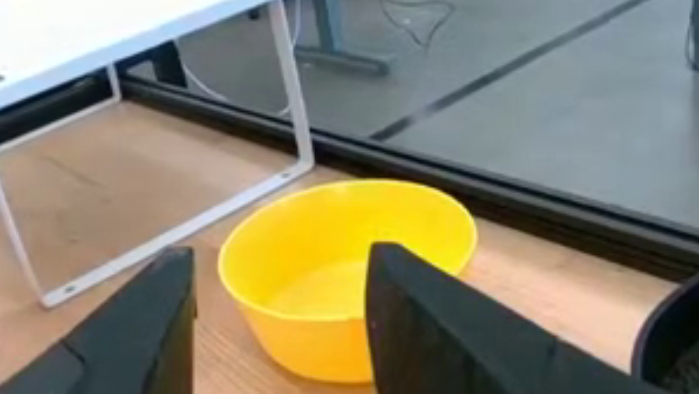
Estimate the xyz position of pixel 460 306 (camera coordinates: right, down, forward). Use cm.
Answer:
(1.2, 1.2, 8.9)

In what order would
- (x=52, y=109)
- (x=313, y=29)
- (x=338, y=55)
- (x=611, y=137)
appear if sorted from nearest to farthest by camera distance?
(x=52, y=109) < (x=611, y=137) < (x=338, y=55) < (x=313, y=29)

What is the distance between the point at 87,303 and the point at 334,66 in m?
2.943

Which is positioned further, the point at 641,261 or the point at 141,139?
the point at 141,139

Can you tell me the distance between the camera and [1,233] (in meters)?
0.528

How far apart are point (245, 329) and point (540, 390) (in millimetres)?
331

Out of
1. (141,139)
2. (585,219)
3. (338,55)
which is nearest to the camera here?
(585,219)

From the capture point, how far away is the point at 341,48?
11.214 feet

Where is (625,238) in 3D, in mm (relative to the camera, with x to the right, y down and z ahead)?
(126, 18, 393)

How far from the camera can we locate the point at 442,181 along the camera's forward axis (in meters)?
0.467

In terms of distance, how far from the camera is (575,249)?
1.361ft

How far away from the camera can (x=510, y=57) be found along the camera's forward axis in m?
3.058

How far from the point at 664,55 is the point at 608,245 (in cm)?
267.3

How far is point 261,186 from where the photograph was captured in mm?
525

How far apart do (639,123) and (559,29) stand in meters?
0.909

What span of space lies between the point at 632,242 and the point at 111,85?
551 mm

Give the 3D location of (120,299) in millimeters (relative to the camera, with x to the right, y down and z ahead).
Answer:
(-26, 12, 84)

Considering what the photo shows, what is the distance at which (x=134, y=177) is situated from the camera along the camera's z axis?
58.2 centimetres

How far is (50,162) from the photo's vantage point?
638 millimetres

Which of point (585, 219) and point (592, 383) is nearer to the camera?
point (592, 383)

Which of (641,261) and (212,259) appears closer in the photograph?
(641,261)

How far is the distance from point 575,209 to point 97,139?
428mm

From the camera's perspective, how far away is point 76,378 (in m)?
0.064
